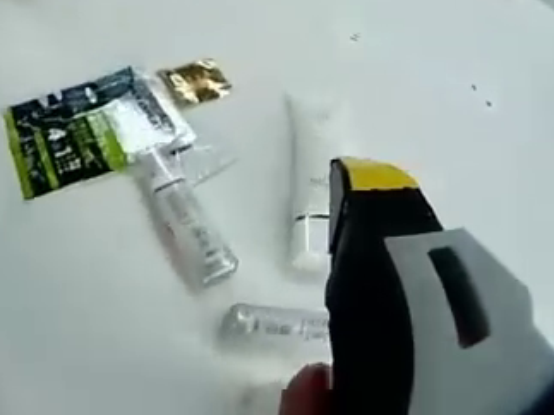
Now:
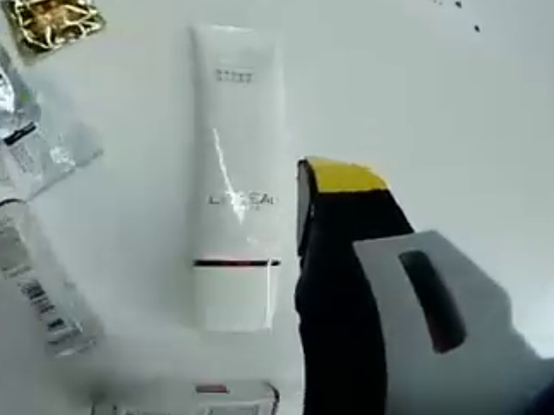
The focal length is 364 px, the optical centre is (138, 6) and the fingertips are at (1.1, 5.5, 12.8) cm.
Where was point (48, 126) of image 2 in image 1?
[201, 146]
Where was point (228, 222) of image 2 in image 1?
[318, 193]
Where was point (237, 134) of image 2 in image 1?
[320, 149]
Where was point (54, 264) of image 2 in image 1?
[208, 221]
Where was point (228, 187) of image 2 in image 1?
[317, 175]
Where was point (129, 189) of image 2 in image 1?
[253, 184]
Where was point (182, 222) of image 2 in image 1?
[284, 208]
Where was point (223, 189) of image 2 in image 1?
[318, 174]
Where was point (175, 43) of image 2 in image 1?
[278, 102]
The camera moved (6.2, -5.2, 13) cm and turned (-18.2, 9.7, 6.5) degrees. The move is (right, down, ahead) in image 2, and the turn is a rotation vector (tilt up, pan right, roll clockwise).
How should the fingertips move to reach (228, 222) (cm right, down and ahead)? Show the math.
In image 1: (318, 193)
Lens distortion: too large to triangulate
Estimated depth ~ 14.4 cm
Right of the camera ~ 4.2 cm
Down from the camera ~ 10.0 cm
Offset = (right, down, depth) - fingertips = (4.2, 10.0, 14.4) - (1.1, 5.5, 12.8) = (3.1, 4.5, 1.6) cm
Between the fingers? no
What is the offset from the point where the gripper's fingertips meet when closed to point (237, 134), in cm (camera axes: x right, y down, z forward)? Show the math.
In image 1: (320, 149)
Lens distortion: too large to triangulate
Estimated depth ~ 18.7 cm
Right of the camera ~ 5.5 cm
Down from the camera ~ 7.1 cm
Offset = (right, down, depth) - fingertips = (5.5, 7.1, 18.7) - (1.1, 5.5, 12.8) = (4.4, 1.6, 5.9) cm
Between the fingers? no
